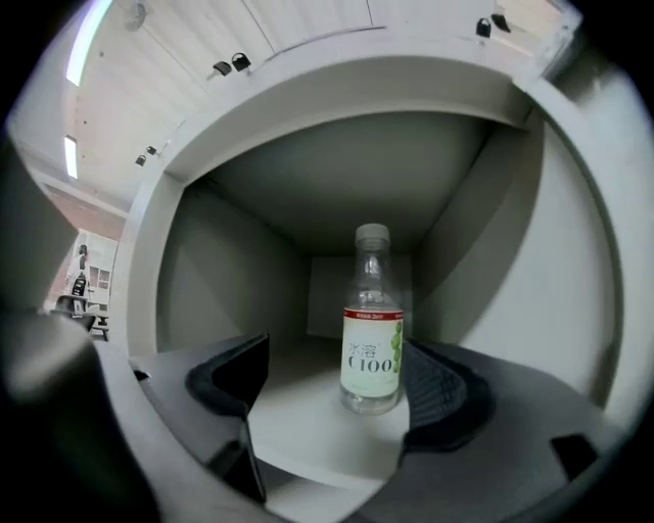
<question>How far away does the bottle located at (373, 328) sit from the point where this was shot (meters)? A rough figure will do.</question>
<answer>0.13 m</answer>
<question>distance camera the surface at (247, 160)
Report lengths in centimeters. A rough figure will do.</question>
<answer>12 cm</answer>
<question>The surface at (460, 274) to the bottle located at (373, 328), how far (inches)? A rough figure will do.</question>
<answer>5 in</answer>
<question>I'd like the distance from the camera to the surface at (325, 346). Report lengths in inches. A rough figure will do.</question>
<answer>14 in</answer>
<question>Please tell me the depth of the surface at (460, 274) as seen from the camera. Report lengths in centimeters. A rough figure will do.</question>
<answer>14 cm</answer>
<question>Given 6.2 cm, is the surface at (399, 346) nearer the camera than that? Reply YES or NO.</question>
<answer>NO</answer>
